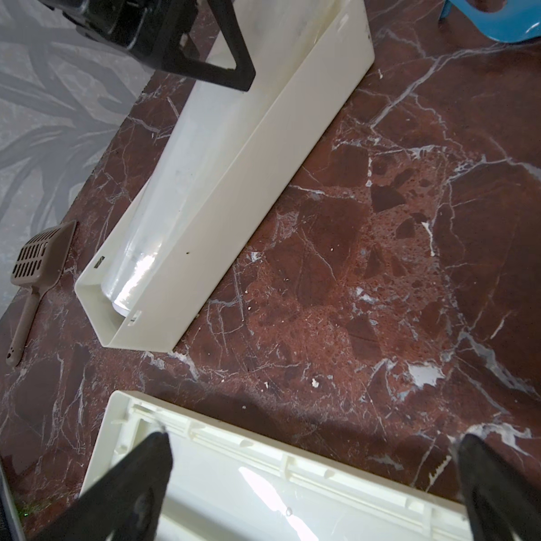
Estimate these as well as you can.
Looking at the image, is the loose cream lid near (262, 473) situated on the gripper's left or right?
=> Should be left.
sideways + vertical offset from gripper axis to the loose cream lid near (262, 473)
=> Move 3.5 centimetres left and 13.1 centimetres down.
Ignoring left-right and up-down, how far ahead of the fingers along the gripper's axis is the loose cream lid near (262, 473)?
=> 7.3 centimetres in the pointing direction.
